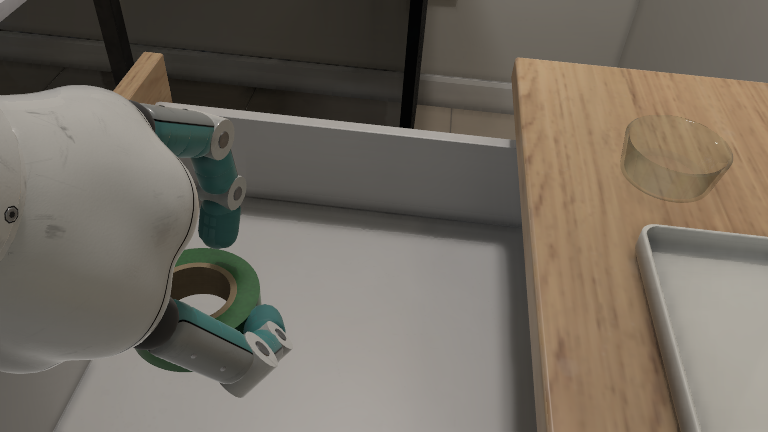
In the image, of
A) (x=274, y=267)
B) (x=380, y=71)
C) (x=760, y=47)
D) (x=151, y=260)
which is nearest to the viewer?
(x=151, y=260)

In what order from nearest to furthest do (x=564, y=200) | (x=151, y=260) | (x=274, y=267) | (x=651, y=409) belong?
(x=151, y=260)
(x=651, y=409)
(x=564, y=200)
(x=274, y=267)

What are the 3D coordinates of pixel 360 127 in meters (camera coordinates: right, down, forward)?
(-0.020, -0.077, 0.558)

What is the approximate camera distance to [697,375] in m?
0.317

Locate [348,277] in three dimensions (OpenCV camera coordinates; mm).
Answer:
(-31, 53, 552)

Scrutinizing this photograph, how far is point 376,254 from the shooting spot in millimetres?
574

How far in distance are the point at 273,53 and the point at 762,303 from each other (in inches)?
67.66

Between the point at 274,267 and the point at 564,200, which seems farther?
the point at 274,267

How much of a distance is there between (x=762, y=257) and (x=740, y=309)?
0.160 ft

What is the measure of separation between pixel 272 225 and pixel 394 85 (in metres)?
1.383

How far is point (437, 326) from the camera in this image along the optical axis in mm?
519

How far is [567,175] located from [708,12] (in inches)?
40.37

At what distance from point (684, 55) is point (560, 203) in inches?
43.69

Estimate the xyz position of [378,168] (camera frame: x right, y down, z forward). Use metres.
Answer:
(-0.005, -0.043, 0.580)

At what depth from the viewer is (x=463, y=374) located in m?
0.487

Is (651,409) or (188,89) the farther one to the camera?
(188,89)

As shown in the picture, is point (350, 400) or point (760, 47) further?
point (760, 47)

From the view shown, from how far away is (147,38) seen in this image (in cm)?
191.1

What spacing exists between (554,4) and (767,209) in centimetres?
142.0

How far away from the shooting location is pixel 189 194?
193 mm

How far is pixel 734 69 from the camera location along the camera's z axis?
111.4cm

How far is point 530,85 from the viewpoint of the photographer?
518mm

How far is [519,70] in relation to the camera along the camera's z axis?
535mm
